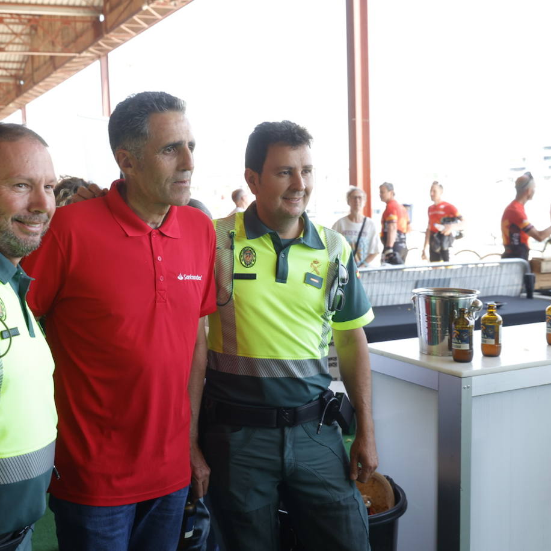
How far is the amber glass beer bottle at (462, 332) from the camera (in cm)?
237.3
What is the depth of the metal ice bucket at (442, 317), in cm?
249.2
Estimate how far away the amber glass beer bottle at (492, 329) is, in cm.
245.7
